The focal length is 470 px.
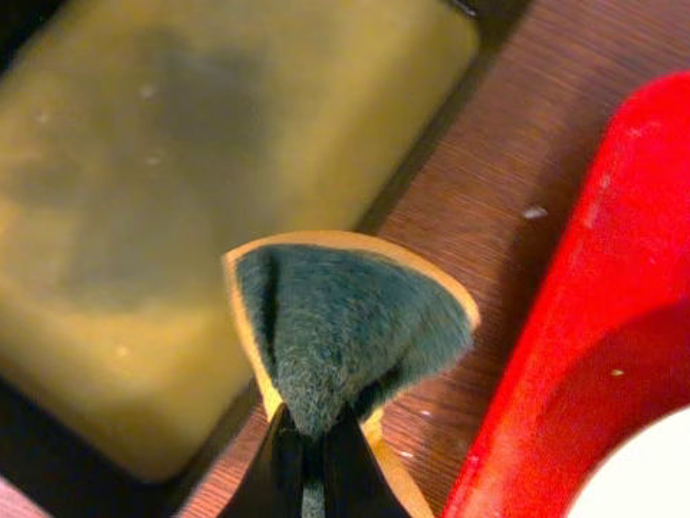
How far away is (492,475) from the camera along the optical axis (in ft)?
0.64

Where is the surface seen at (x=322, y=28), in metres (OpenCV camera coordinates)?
(-0.011, -0.109, 0.220)

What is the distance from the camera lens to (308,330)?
93mm

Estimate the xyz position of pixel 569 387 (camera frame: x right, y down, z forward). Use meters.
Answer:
(0.097, 0.056, 0.206)

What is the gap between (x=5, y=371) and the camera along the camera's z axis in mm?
184

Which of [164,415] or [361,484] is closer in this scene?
[361,484]

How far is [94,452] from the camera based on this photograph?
0.18 m

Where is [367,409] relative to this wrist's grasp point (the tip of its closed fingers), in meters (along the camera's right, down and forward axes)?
(0.011, -0.003, 0.001)

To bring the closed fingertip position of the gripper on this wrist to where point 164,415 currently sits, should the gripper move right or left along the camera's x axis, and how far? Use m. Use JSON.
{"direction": "left", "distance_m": 0.068}

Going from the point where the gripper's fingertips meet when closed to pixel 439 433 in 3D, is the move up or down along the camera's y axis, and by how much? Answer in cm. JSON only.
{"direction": "down", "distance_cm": 4.0}

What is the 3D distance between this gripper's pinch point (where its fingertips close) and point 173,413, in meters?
0.12

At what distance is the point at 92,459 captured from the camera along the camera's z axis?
181mm

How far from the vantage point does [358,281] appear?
0.10 meters

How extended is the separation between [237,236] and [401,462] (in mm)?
119

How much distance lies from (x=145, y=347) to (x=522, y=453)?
0.17 m

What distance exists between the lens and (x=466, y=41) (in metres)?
0.23

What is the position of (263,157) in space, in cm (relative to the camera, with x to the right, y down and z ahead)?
(-3.7, -4.5, 20.8)

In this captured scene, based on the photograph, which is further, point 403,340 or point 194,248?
point 194,248

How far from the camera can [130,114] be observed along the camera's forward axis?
0.21m

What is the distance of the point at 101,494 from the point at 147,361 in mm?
53

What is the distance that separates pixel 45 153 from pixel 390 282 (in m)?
0.18

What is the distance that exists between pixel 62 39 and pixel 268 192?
0.12 meters

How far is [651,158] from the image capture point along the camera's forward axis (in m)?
0.23

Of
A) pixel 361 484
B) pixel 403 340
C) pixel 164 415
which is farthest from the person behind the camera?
pixel 164 415

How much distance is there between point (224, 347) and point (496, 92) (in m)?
0.17

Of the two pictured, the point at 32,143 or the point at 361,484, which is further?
the point at 32,143

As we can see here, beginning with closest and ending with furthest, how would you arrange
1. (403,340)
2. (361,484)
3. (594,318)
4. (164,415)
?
(361,484)
(403,340)
(164,415)
(594,318)
